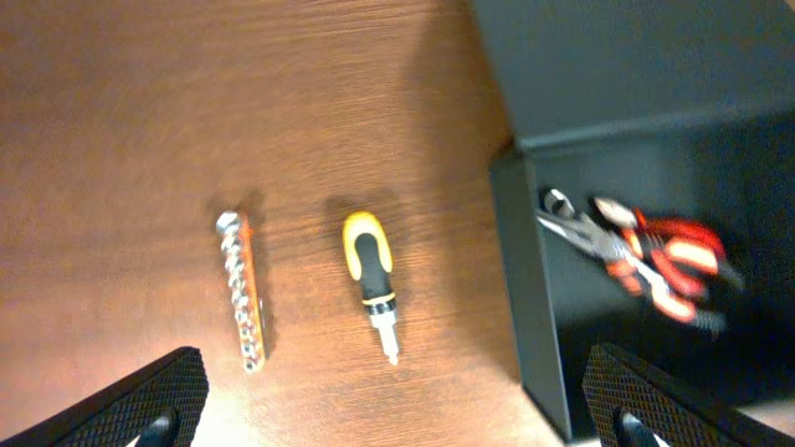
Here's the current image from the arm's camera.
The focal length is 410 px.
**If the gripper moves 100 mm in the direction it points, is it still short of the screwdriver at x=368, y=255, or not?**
Yep

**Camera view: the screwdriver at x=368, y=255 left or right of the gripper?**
Left

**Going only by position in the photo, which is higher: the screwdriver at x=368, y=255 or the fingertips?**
The screwdriver at x=368, y=255

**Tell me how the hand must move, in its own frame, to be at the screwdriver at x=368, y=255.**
21 mm left, 74 mm down, 178 mm forward

